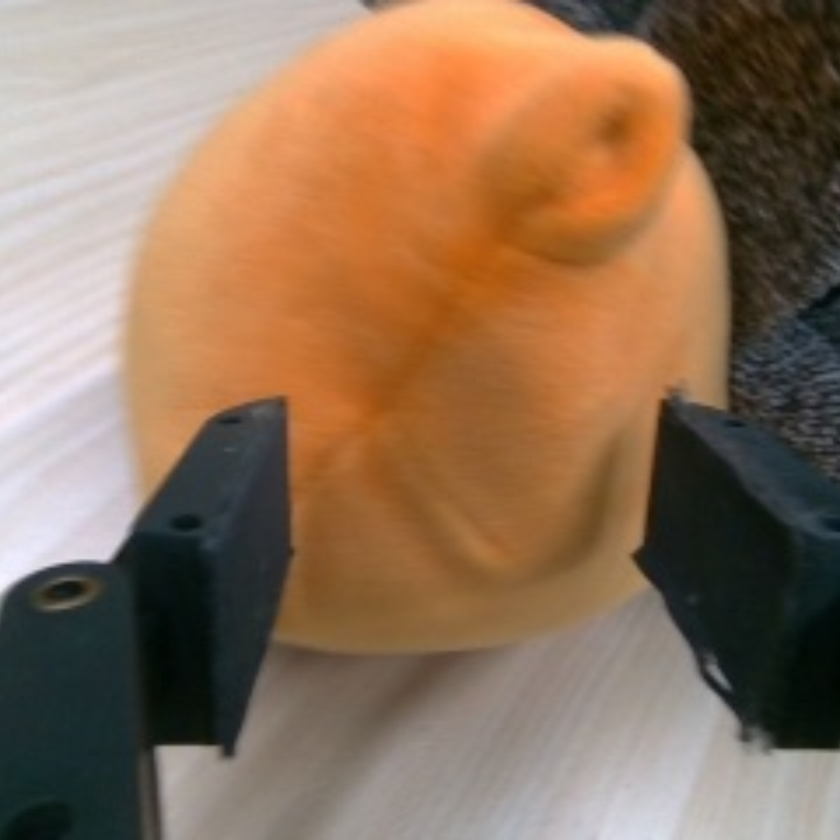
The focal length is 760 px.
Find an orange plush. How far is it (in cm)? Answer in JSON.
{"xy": [435, 369], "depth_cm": 10.9}
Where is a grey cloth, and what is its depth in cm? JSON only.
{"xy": [824, 180], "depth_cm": 12.9}
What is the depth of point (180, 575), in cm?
7.0
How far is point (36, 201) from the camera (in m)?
0.248
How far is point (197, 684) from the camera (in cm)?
7.2
